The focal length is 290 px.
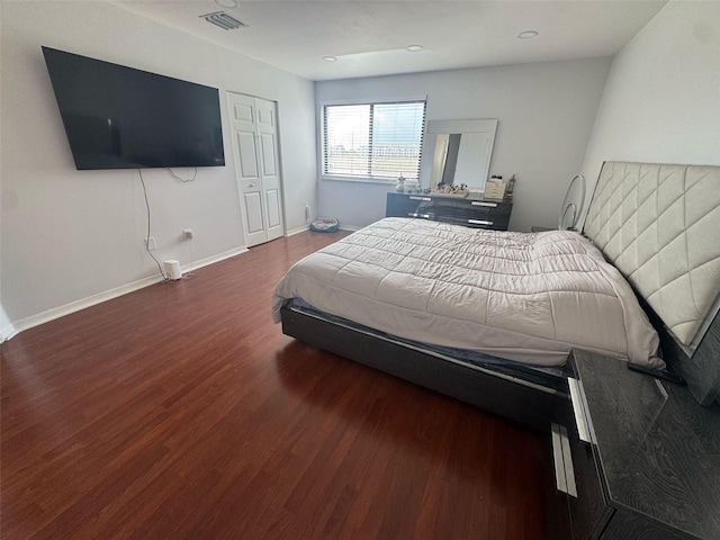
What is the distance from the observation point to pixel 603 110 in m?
3.11

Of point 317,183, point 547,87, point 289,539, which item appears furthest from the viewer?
point 317,183

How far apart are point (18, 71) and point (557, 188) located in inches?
205

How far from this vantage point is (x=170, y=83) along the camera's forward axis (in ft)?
9.30

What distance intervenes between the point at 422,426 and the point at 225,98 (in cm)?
395

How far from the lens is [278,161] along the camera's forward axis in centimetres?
450

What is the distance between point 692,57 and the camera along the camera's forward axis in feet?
5.36

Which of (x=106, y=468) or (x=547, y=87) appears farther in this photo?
(x=547, y=87)

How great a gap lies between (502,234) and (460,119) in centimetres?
206

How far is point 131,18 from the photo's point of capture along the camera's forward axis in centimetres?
250

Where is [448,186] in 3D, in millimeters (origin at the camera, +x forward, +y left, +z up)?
(4141, -1248, 1185)

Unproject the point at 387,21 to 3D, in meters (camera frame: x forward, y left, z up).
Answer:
(2.48, -0.23, 2.10)

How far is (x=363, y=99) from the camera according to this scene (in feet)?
14.9

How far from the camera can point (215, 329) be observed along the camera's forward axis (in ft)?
7.75

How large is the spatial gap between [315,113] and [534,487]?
17.7ft

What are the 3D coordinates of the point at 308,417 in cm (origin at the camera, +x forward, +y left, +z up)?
(160, 28, -81)

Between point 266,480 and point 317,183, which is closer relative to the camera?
point 266,480

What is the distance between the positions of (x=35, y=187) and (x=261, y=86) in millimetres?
2714

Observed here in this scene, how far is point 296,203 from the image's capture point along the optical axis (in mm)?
5000

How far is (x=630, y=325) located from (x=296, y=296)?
1784 mm

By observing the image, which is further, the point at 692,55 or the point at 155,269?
the point at 155,269

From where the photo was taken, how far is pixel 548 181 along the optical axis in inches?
149

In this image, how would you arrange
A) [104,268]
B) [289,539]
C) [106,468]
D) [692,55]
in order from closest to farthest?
[289,539] < [106,468] < [692,55] < [104,268]
